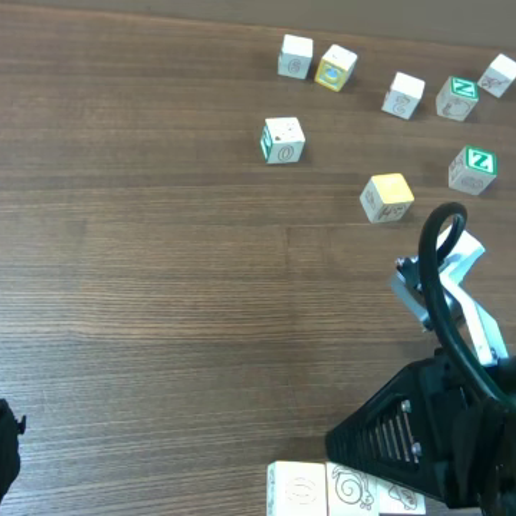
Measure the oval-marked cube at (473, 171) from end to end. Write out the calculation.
Actual span: about 4.4 cm
Edges: (473, 146), (473, 194)
Apparent span = 194 - 146 = 48 px
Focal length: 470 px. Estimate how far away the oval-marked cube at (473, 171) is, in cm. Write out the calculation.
Depth = focal length * actual span / apparent span = 470 * 4.4 / 48 = 43.1 cm
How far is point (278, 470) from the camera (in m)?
0.27
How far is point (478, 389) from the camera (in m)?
0.19
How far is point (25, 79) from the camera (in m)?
0.44
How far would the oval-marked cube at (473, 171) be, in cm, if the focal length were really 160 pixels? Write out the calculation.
Depth = focal length * actual span / apparent span = 160 * 4.4 / 48 = 14.7 cm
